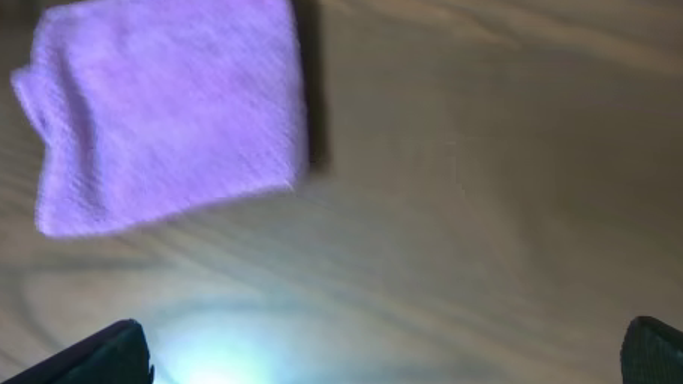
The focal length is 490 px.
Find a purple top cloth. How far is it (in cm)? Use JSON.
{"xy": [160, 82], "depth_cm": 27.0}
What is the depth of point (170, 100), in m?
0.268
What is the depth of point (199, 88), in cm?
26.8
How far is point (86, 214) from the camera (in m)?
0.256
